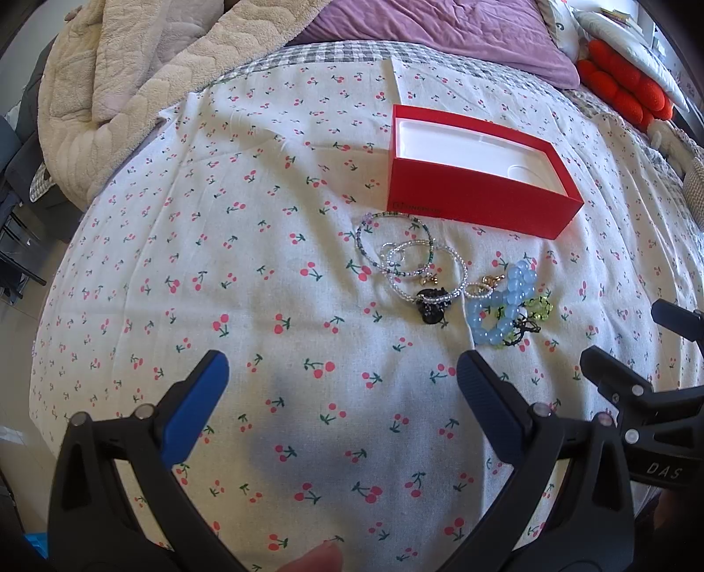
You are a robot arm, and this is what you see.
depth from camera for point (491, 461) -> 121 mm
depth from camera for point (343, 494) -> 119 mm
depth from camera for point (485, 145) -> 212 mm
